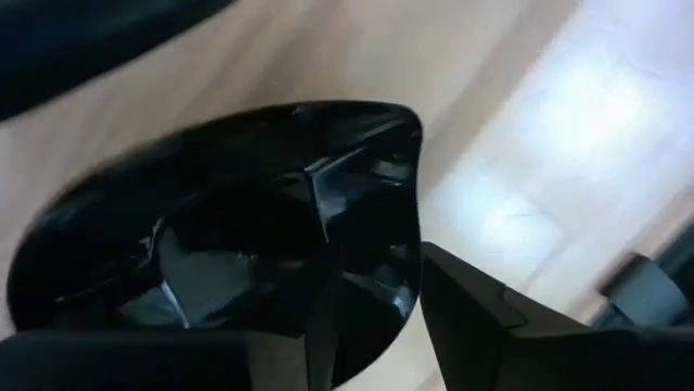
Operator: Depth estimate for the surface at (208, 77), please. Give it in centimetres.
Robot: Close to 8.4 cm.
Operator: does the surface at (490, 229) sit closer to the lens than the surface at (675, 279) does
Robot: yes
Operator: I'd like the distance from the camera to the surface at (182, 167). Give it in centimetres.
Robot: It's roughly 8.3 cm from the lens.
Operator: What distance is the surface at (338, 71) from the camera at? Give it in centimetres.
Robot: That's 9.2 cm.
